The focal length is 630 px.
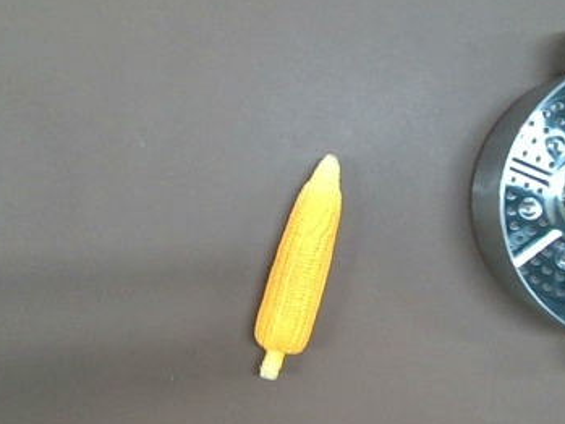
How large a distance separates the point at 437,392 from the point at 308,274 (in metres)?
0.181

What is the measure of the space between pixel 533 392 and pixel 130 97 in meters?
0.467

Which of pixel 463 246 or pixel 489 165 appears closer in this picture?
pixel 489 165

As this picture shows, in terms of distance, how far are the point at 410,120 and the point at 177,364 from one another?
12.30 inches

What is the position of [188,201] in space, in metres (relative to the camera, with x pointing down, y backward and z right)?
(-0.009, -0.575, -0.086)

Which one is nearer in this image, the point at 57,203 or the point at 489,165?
the point at 489,165

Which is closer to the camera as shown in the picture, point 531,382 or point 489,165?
point 489,165

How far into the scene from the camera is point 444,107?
0.572m

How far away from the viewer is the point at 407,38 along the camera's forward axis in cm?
56.8

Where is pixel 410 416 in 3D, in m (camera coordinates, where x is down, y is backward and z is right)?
(0.197, -0.590, 0.123)

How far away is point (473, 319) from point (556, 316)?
0.103 meters

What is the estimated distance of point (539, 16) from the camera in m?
0.568

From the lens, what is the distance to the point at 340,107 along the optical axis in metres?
0.571

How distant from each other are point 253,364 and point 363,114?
9.98 inches

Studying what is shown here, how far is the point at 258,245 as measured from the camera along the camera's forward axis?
57.9cm

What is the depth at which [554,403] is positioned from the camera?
1.936 feet

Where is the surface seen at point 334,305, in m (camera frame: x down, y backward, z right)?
(0.088, -0.583, 0.048)

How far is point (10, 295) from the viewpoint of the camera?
0.578 m

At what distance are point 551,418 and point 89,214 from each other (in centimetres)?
47.9

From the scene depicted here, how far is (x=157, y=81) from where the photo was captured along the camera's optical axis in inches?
22.35

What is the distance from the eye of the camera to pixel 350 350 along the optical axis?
0.586 m
